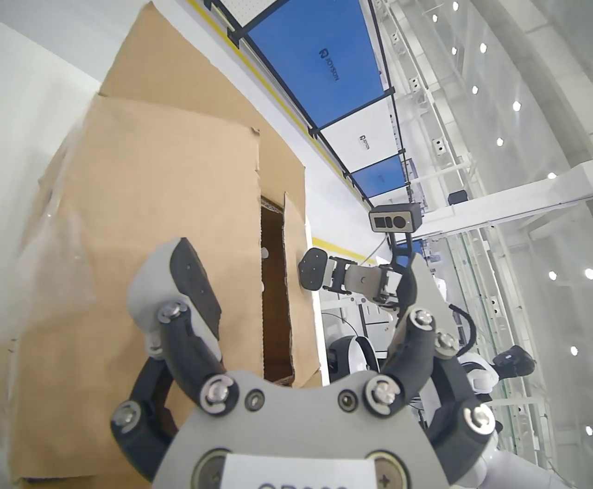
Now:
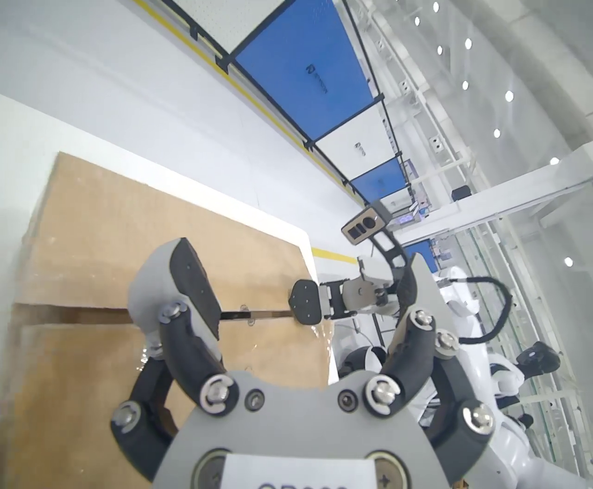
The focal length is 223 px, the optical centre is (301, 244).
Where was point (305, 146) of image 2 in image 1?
[310, 133]
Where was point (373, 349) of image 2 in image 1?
[357, 339]
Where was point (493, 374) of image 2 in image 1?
[469, 371]
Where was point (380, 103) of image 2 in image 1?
[389, 97]
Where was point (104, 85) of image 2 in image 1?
[112, 46]
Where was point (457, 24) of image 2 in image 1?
[474, 26]
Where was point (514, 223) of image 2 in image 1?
[505, 233]
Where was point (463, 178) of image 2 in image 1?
[461, 183]
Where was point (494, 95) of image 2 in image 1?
[502, 103]
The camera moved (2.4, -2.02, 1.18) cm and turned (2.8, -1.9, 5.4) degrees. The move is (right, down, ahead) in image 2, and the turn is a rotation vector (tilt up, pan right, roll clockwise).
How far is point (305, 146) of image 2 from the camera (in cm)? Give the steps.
In image 1: (310, 133)
Lens distortion: small
Corrected for the turn = (310, 133) rotated by (-2.8, 1.9, -5.4) degrees = (307, 145)
Shift in x = 307 - 305 = 2 px, too small to triangulate
Estimated depth ≈ 314.7 cm
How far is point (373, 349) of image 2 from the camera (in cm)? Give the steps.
In image 1: (357, 339)
Lens distortion: small
Corrected for the turn = (357, 339) rotated by (-2.8, 1.9, -5.4) degrees = (376, 347)
Shift in x = 376 - 373 = 3 px, too small to triangulate
Estimated depth ≈ 188.1 cm
